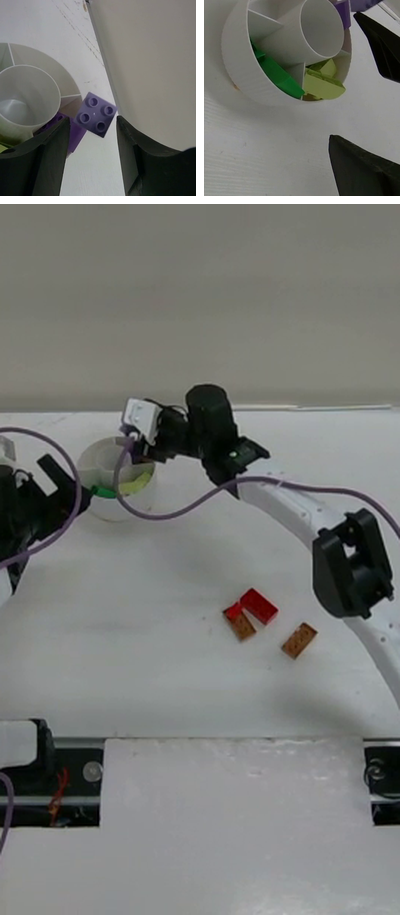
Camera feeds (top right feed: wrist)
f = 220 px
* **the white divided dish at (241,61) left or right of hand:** left
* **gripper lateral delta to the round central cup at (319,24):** 0.06m right
